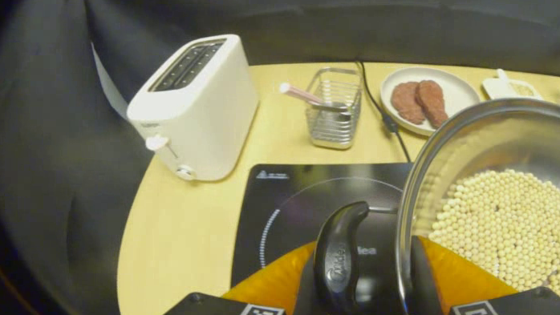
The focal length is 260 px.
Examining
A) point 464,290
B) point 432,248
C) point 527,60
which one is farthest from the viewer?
point 527,60

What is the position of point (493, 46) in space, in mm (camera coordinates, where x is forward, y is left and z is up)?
(376, -479, 295)

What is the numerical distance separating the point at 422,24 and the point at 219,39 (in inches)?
16.43

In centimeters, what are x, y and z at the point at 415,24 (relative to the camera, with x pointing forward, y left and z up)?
(40.9, -26.7, 32.2)

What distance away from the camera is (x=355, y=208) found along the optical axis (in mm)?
132

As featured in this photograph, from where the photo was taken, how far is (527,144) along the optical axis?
0.487 feet

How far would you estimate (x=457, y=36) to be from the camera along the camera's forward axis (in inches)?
15.61

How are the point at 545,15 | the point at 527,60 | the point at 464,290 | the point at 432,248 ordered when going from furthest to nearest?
the point at 527,60 → the point at 545,15 → the point at 432,248 → the point at 464,290

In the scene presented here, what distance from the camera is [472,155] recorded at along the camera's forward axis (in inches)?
6.47

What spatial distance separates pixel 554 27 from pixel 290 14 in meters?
0.666

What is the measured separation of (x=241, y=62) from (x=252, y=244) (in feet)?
1.062

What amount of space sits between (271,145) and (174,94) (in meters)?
0.199

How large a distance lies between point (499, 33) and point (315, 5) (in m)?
0.435

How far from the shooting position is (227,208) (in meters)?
0.388

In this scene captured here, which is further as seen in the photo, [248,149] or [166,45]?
[166,45]

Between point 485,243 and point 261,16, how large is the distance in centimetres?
56.6

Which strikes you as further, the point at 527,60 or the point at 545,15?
the point at 527,60

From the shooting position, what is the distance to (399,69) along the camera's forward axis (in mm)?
454

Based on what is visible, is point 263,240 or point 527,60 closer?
point 263,240

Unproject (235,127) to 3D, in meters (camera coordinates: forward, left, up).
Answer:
(0.423, 0.077, 0.054)

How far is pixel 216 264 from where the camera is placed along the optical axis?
336mm

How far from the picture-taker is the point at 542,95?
1.123 ft

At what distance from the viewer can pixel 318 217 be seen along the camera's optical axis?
0.971ft
